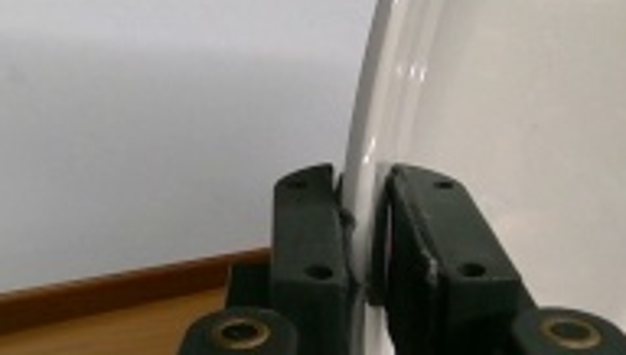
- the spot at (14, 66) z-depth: 250 millimetres
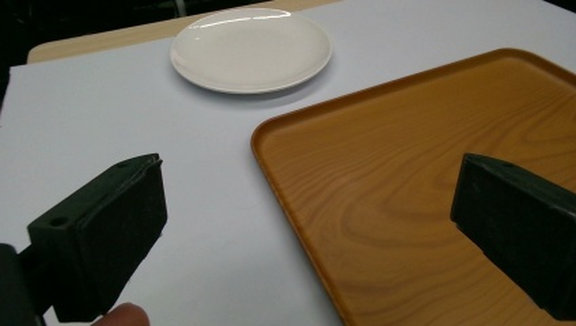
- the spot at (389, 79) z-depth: 348 millimetres
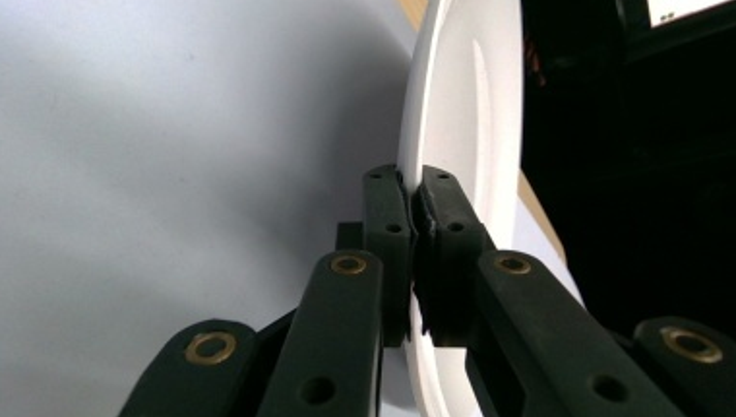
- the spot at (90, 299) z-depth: 85 millimetres
